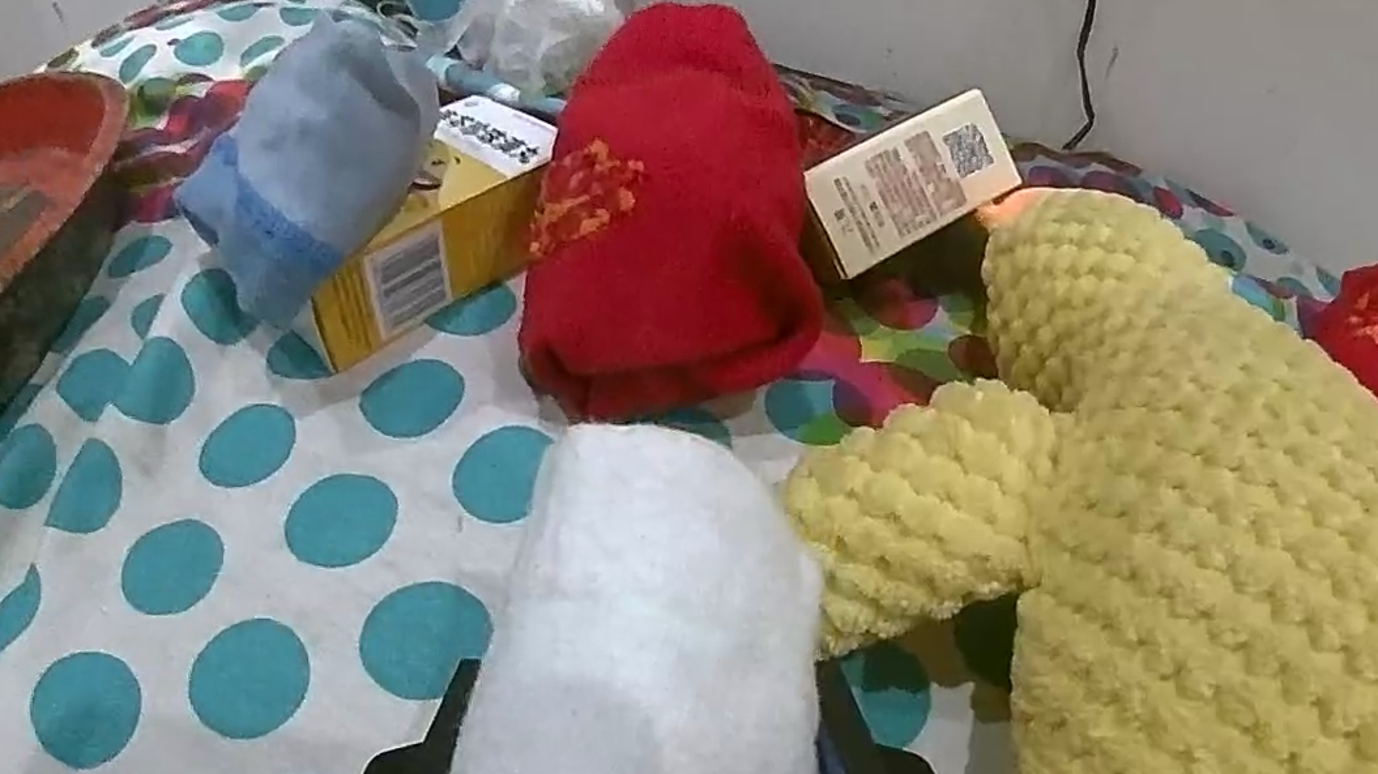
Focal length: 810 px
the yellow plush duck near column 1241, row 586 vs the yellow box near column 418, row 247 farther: yellow box
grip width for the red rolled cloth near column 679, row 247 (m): 0.058
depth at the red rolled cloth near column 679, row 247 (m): 0.150
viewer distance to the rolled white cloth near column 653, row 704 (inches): 3.1
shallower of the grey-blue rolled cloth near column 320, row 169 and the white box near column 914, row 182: grey-blue rolled cloth
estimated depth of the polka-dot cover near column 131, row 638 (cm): 13.3
